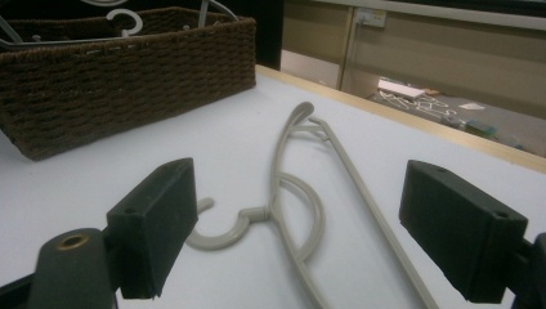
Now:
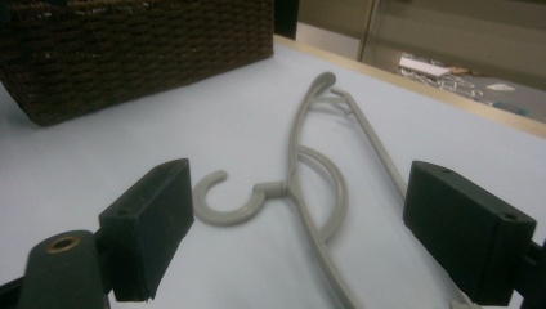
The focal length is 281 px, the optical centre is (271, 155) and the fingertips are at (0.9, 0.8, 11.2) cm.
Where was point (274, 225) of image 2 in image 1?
[258, 249]
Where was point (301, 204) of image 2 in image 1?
[283, 226]
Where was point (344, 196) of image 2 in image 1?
[321, 218]
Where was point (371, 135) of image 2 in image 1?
[346, 161]
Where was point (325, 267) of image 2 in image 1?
[304, 283]
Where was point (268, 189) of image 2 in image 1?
[252, 214]
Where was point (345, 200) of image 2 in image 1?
[322, 222]
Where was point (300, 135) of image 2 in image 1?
[281, 162]
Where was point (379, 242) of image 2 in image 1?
[354, 260]
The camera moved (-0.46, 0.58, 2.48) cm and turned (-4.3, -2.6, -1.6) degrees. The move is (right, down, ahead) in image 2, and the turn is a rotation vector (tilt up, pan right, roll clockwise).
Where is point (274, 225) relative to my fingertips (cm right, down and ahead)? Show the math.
Match in image 1: (258, 249)
Lens distortion: small
Corrected for the turn = (258, 249) rotated by (4.3, 2.6, 1.6) degrees = (269, 226)
Shift in x = 269 - 274 = -5 px, too small to triangulate
Depth by eye ~ 22.3 cm
Right of the camera = (x - centre x) * depth / focal length = (274 - 271) * 22.3 / 281 = 0.2 cm
Down from the camera = (y - centre y) * depth / focal length = (225 - 155) * 22.3 / 281 = 5.6 cm
Offset = (right, down, depth) - fingertips = (0.2, 5.6, 22.3) - (0.9, 0.8, 11.2) = (-0.7, 4.8, 11.1) cm
Between the fingers? no
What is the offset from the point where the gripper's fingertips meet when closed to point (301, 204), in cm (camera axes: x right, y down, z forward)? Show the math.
Match in image 1: (283, 226)
Lens distortion: small
Corrected for the turn = (283, 226) rotated by (4.3, 2.6, 1.6) degrees = (294, 205)
Shift in x = 294 - 301 = -7 px, too small to triangulate
Depth by eye ~ 22.7 cm
Right of the camera = (x - centre x) * depth / focal length = (301 - 271) * 22.7 / 281 = 2.4 cm
Down from the camera = (y - centre y) * depth / focal length = (204 - 155) * 22.7 / 281 = 4.0 cm
Offset = (right, down, depth) - fingertips = (2.4, 4.0, 22.7) - (0.9, 0.8, 11.2) = (1.5, 3.2, 11.5) cm
Between the fingers? no
